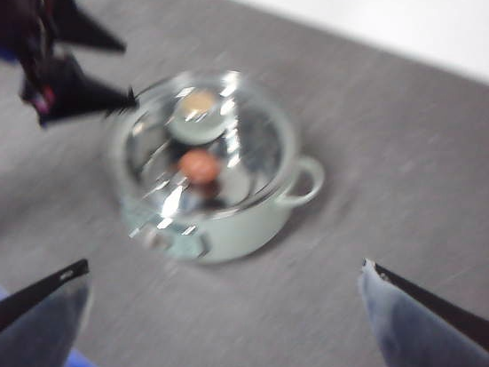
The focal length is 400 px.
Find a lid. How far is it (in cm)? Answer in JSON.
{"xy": [191, 138], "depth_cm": 46.3}
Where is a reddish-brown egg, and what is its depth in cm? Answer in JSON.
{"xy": [199, 164], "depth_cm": 52.9}
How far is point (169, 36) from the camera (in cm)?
85.0
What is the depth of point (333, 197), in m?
0.61
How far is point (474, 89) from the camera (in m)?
0.72
